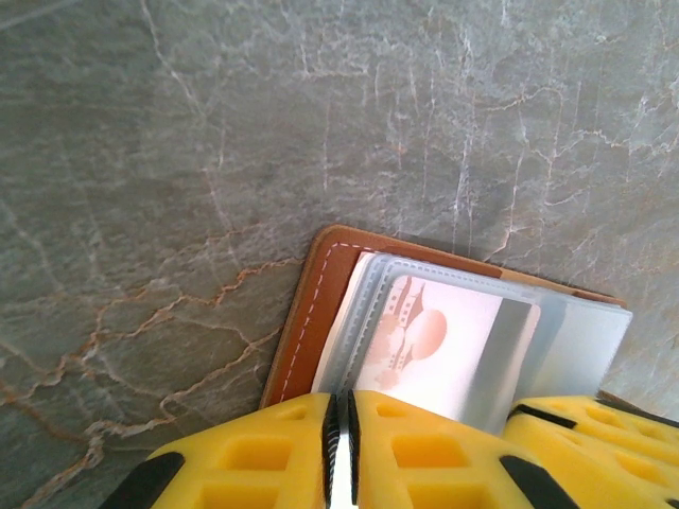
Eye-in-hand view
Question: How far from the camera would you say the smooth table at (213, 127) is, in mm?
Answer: approximately 64mm

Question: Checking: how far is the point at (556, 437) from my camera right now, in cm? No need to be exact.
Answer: approximately 10cm

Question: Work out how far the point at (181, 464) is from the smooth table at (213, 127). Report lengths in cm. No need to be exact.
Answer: approximately 5cm

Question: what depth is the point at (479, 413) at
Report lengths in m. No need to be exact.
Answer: approximately 0.12m

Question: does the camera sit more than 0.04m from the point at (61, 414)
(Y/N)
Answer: Y

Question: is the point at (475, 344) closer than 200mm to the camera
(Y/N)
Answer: Y

